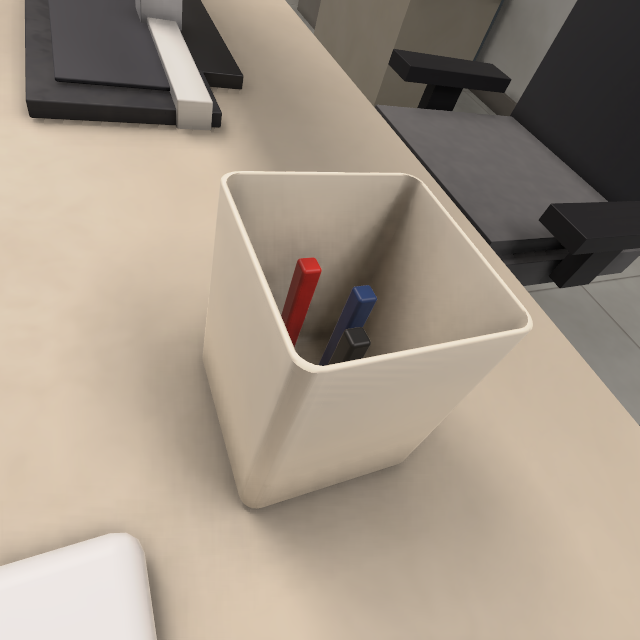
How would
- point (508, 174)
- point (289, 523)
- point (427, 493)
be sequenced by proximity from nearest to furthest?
point (289, 523) → point (427, 493) → point (508, 174)

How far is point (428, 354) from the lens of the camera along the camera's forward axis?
16.0 cm

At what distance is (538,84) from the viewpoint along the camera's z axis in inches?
50.62

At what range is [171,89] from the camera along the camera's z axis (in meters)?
0.466

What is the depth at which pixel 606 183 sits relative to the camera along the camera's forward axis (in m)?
1.151

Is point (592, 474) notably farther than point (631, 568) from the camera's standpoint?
Yes

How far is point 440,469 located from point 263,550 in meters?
0.124

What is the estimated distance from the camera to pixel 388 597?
233 mm

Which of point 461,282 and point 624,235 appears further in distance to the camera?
point 624,235

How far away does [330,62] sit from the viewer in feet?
2.296

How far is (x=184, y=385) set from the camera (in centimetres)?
28.1

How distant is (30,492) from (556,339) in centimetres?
40.9

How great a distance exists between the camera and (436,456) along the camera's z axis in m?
0.294

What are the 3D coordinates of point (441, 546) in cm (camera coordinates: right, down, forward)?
(7.0, 13.1, 25.7)

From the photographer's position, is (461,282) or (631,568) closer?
(461,282)

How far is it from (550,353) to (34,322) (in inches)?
15.71

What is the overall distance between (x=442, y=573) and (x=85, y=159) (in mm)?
425

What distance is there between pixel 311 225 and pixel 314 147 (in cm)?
31.3

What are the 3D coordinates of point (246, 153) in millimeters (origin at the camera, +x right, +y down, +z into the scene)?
(-78, -176, 470)

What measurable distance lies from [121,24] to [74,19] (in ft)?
0.167

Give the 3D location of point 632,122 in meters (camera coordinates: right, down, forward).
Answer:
(0.758, -0.479, 1.078)

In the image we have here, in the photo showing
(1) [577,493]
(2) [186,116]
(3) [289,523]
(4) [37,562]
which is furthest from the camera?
(2) [186,116]

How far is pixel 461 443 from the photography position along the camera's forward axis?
0.306 metres
